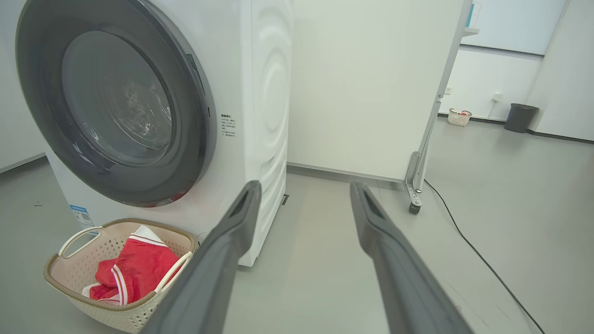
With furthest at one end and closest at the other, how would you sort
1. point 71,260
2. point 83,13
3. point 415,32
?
point 415,32 > point 71,260 > point 83,13

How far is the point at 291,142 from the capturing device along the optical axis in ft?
3.532

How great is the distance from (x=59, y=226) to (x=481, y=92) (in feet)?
12.987

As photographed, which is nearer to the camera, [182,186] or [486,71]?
[182,186]

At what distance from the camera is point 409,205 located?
101.1cm

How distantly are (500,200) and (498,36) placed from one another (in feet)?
8.768

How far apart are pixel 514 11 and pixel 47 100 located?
3946 mm

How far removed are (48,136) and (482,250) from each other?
1.300 meters

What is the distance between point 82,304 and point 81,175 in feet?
0.960

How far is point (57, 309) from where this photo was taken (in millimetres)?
513

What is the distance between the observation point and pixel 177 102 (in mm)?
419

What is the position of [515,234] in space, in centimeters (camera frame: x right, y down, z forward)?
(84.9, 18.9, 85.4)

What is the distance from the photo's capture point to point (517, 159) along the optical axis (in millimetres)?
1635

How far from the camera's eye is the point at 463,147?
1794 mm

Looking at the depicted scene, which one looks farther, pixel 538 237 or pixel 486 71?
pixel 486 71

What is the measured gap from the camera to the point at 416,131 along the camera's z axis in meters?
0.936

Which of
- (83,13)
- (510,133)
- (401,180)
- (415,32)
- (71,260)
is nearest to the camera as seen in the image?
(83,13)

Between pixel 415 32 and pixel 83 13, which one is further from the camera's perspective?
pixel 415 32

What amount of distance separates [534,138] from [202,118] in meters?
3.311

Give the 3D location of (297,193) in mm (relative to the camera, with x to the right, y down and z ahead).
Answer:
(1, 38, 1044)

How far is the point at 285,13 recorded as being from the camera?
626 millimetres

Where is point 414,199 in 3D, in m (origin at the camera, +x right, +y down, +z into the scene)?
(0.495, 0.058, 0.959)

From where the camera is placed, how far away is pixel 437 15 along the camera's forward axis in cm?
73.6
